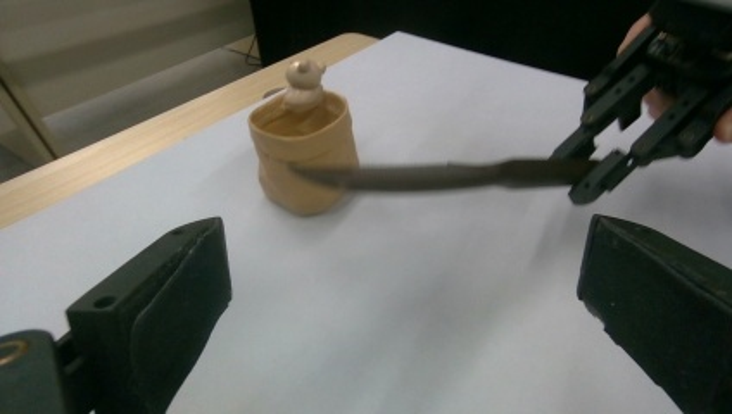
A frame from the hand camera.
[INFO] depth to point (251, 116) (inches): 10.7
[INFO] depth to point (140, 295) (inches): 2.4
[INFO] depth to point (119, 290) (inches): 2.4
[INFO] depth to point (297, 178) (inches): 10.8
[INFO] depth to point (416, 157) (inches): 14.5
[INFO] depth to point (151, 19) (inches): 51.6
